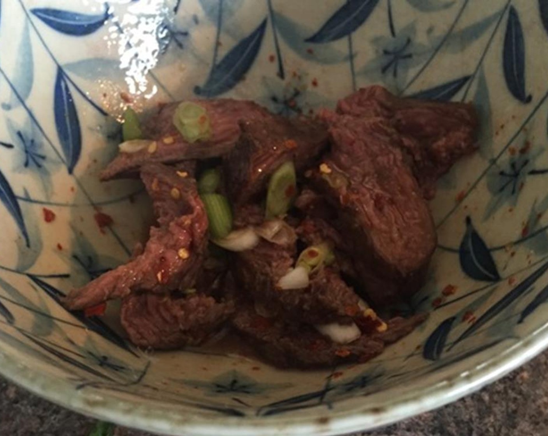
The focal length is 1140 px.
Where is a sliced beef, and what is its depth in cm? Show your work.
Pixel: (377, 206)
Edge pixels: (347, 116), (405, 297)
Size in pixels = √((405 − 347)² + (297 − 116)²) = 190 px
True size ≈ 5.4 cm
Distance from the camera = focal length × true size / size in pixels = 1140 × 5.4 / 190 = 32.4 cm
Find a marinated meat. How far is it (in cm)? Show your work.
Pixel: (331, 208)
Edge pixels: (68, 306), (473, 148)
Size in pixels = √((473 − 68)² + (306 − 148)²) = 435 px
True size ≈ 12.4 cm
Distance from the camera = focal length × true size / size in pixels = 1140 × 12.4 / 435 = 32.5 cm
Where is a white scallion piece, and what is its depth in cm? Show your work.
Pixel: (339, 332)
Edge pixels: (315, 328), (361, 335)
Size in pixels = √((361 − 315)² + (335 − 328)²) = 47 px
True size ≈ 1.3 cm
Distance from the camera = focal length × true size / size in pixels = 1140 × 1.3 / 47 = 31.5 cm
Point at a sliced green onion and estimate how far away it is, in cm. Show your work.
Pixel: (281, 190)
Edge pixels: (273, 218), (290, 162)
Size in pixels = √((290 − 273)² + (218 − 162)²) = 59 px
True size ≈ 1.7 cm
Distance from the camera = focal length × true size / size in pixels = 1140 × 1.7 / 59 = 32.8 cm
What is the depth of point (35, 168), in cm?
34.0
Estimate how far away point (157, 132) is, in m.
0.355
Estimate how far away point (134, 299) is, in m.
0.321
